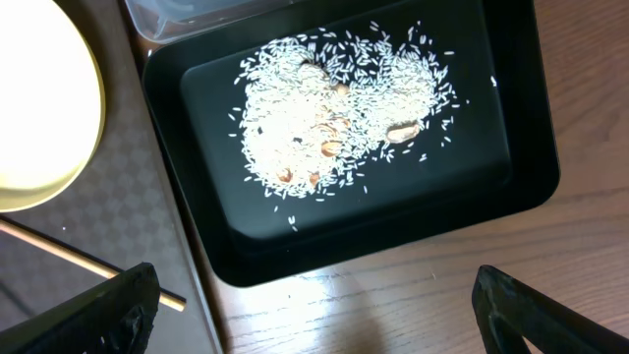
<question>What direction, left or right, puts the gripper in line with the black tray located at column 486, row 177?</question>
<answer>right</answer>
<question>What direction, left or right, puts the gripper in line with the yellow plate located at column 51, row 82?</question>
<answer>left</answer>
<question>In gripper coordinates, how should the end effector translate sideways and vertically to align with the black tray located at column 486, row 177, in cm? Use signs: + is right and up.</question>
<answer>[14.9, -4.4]</answer>
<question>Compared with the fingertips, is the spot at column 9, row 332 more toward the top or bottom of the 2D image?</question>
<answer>bottom</answer>
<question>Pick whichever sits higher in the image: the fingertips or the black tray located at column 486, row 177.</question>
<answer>the black tray located at column 486, row 177</answer>
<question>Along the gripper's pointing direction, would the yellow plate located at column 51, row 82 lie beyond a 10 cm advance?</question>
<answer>yes</answer>
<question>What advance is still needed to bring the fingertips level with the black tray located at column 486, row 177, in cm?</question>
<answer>17.7</answer>
